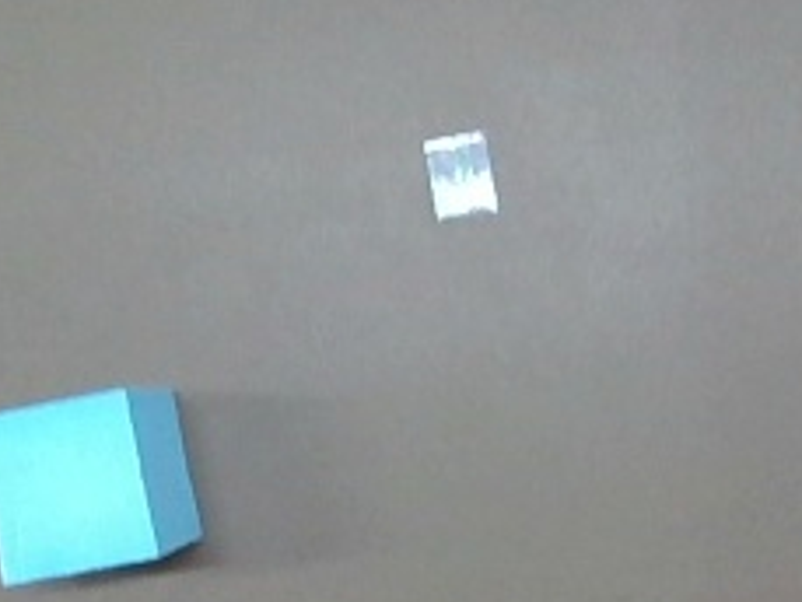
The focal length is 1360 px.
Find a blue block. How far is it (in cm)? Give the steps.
Location: (89, 484)
Edge pixels: (68, 396), (106, 570)
Span in pixels = √((106 − 68)² + (570 − 396)²) = 178 px
True span ≈ 6.5 cm
Depth = focal length × true span / span in pixels = 1360 × 6.5 / 178 = 49.7 cm
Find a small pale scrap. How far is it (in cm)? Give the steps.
Location: (464, 173)
Edge pixels: (453, 133), (468, 219)
Span in pixels = √((468 − 453)² + (219 − 133)²) = 87 px
True span ≈ 3.4 cm
Depth = focal length × true span / span in pixels = 1360 × 3.4 / 87 = 53.1 cm
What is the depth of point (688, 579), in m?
0.545
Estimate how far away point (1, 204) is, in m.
0.540
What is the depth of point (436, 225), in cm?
53.6
